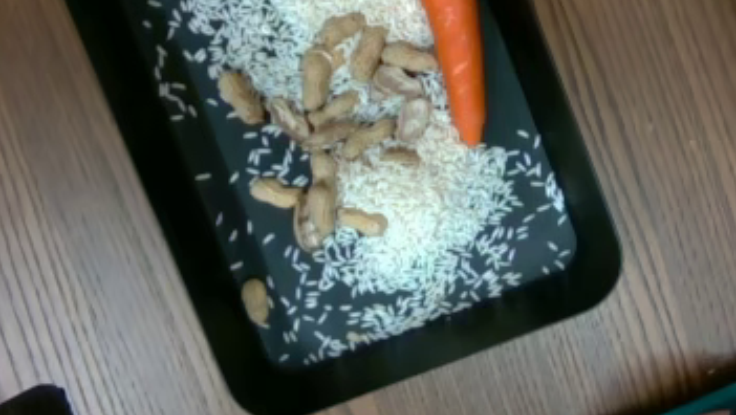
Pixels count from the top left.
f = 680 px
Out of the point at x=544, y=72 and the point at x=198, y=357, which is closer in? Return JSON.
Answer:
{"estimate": "point at x=544, y=72"}
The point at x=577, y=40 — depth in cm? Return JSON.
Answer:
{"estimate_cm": 32.3}
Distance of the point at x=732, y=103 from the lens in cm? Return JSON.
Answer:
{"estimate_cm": 32.2}
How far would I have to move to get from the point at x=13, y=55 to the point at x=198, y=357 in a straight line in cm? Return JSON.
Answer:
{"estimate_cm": 17.4}
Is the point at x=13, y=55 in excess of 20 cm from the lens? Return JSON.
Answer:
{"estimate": true}
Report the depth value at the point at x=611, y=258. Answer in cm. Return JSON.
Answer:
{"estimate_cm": 30.9}
